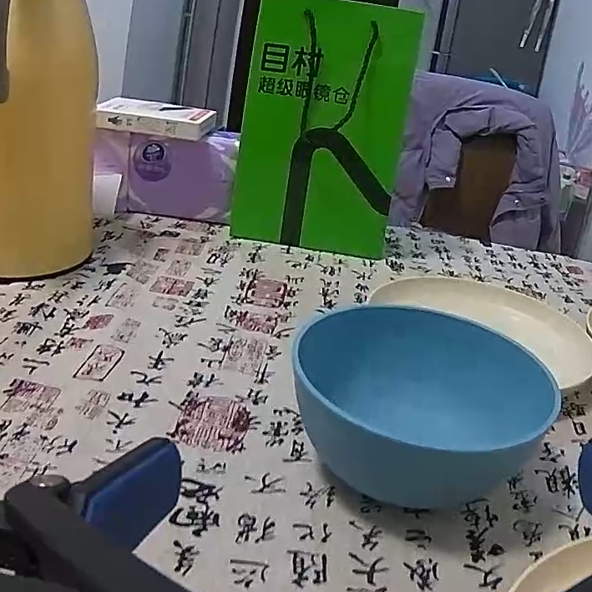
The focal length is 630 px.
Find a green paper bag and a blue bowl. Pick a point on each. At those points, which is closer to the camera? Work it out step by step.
Green paper bag: at (331, 67), depth ≈ 62.6 cm
Blue bowl: at (423, 406), depth ≈ 39.7 cm
Depths: 39.7 < 62.6
Closer to the camera: blue bowl
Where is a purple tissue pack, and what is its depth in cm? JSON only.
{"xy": [182, 179], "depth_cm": 68.9}
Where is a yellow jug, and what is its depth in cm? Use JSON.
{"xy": [24, 89], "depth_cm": 43.2}
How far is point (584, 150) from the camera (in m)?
2.400
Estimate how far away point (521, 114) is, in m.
1.329
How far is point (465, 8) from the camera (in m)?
3.007
